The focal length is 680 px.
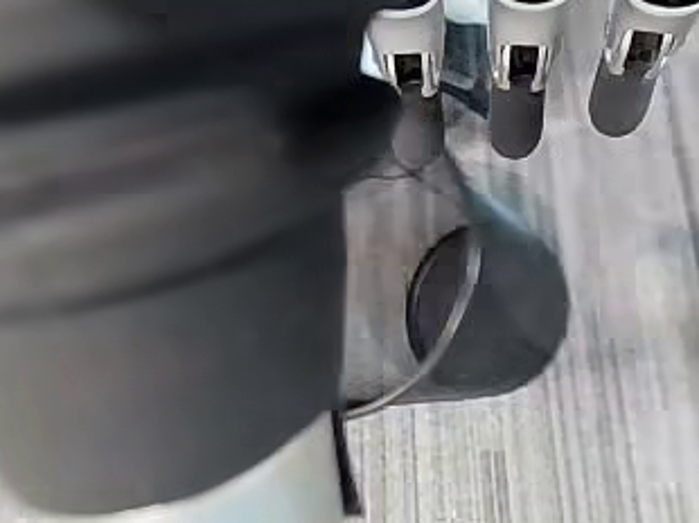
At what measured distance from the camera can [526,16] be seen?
12.4 centimetres

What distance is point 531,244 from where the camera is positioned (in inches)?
24.75

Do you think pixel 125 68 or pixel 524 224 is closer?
pixel 125 68

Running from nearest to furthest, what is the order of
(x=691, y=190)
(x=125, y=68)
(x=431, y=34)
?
1. (x=125, y=68)
2. (x=431, y=34)
3. (x=691, y=190)

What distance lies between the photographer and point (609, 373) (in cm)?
61.0

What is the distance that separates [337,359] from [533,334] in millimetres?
568

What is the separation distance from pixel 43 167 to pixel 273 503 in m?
0.038

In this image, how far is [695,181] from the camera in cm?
58.5

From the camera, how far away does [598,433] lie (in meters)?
0.609

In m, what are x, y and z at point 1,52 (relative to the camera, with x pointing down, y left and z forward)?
(-0.014, 0.022, 0.048)

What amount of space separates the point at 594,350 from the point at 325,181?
61.1 cm

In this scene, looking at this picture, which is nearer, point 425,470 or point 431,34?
point 431,34

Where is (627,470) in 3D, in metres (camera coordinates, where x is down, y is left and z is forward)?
(0.183, -0.242, 0.589)

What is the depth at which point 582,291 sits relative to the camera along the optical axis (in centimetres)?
63.7

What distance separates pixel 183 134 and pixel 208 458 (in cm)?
3.0

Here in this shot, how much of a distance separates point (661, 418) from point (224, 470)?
59.3cm

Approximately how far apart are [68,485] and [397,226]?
678 millimetres

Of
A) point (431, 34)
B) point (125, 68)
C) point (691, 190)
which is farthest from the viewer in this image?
point (691, 190)

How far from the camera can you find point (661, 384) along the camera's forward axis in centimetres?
58.0

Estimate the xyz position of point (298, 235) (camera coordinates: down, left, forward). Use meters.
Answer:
(-0.002, 0.005, 0.065)

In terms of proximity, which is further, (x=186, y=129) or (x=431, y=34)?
(x=431, y=34)

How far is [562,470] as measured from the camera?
62.6 cm

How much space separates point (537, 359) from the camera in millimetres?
637
